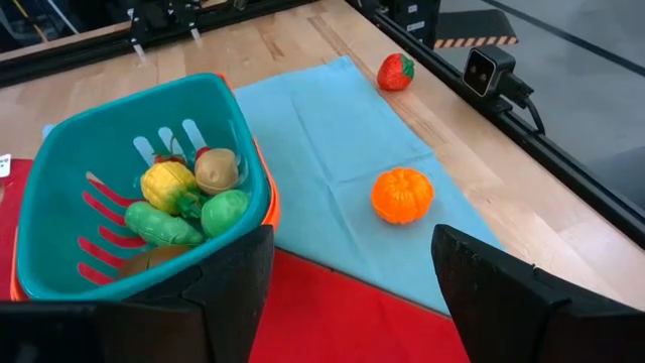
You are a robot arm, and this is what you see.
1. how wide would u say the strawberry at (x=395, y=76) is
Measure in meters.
Around 0.044 m
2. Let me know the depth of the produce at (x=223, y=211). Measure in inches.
Around 10.6 in
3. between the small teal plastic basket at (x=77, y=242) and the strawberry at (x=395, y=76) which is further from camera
The strawberry
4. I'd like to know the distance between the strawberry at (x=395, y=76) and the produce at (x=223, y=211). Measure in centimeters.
Around 27.2 cm
